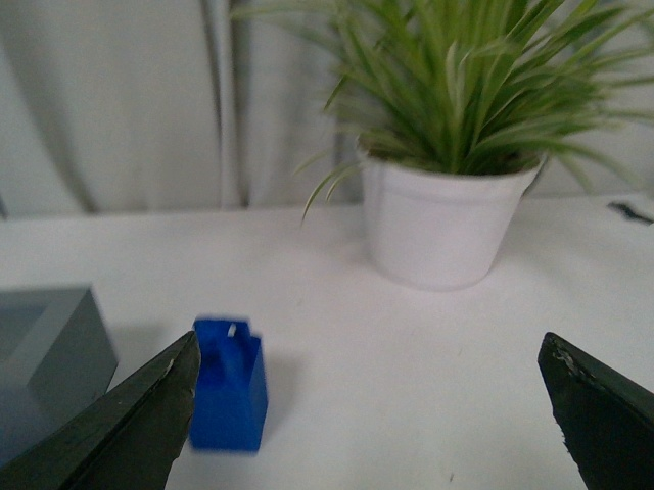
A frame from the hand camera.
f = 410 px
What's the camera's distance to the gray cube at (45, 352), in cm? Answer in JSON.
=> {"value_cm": 23.5}
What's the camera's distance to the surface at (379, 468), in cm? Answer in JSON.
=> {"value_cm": 25.9}
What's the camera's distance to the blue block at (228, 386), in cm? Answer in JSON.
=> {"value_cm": 23.6}
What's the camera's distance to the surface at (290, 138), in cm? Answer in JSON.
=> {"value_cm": 51.9}
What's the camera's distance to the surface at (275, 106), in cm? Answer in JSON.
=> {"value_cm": 49.3}
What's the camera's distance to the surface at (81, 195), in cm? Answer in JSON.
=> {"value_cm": 54.5}
